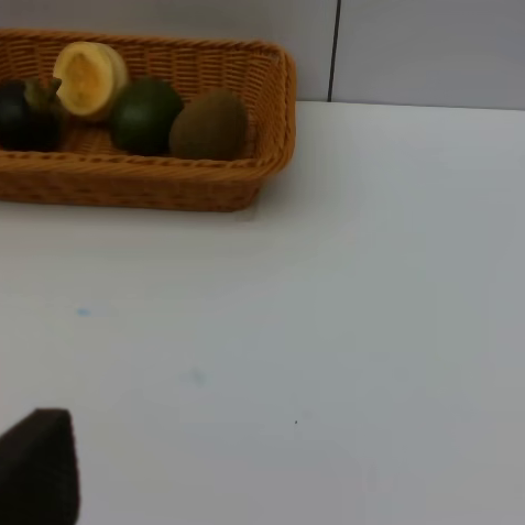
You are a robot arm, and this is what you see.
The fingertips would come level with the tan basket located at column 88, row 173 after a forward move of 37.3cm.
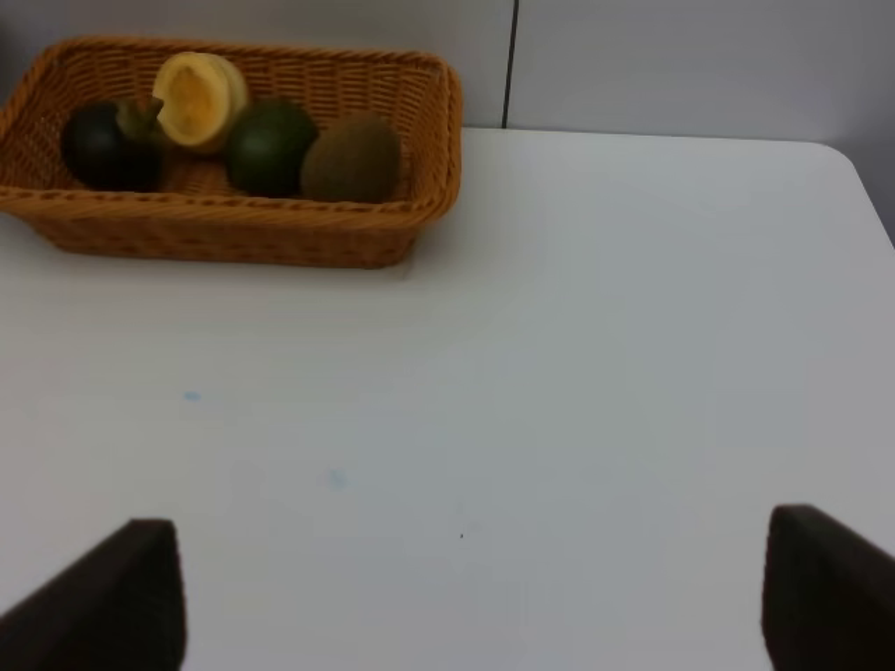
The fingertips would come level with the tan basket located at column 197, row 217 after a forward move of 37.3cm.
